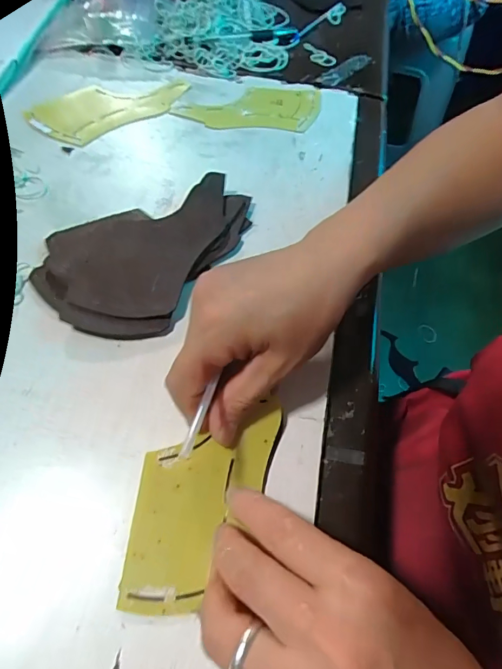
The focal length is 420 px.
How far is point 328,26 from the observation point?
53.8 centimetres

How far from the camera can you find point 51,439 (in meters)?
0.253

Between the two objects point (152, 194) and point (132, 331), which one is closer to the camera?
point (132, 331)

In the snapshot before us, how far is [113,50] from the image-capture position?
0.472 metres

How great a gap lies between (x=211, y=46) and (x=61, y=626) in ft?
1.771

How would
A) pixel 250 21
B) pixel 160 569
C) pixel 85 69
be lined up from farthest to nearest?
pixel 250 21
pixel 85 69
pixel 160 569

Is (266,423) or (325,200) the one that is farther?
(325,200)

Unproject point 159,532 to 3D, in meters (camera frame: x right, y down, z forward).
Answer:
(-0.049, 0.106, 0.222)

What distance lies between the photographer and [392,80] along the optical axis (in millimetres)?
1174

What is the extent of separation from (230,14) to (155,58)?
4.76 inches

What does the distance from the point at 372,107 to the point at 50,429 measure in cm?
44.6

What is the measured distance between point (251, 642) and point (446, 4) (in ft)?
4.365

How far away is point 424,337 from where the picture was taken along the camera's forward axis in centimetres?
117.5

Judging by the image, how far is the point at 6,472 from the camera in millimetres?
241

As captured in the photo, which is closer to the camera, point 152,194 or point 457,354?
point 152,194

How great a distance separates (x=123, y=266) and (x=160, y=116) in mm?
195

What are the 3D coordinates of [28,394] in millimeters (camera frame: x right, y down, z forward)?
(-141, 38, 264)

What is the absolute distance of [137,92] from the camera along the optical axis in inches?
16.89

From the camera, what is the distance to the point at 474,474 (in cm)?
25.8

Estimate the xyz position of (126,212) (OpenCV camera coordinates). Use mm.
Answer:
(-101, -100, 339)

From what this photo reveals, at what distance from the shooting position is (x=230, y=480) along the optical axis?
0.778 feet

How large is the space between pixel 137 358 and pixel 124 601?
140 mm

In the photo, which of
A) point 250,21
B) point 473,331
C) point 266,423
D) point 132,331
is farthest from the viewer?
point 473,331
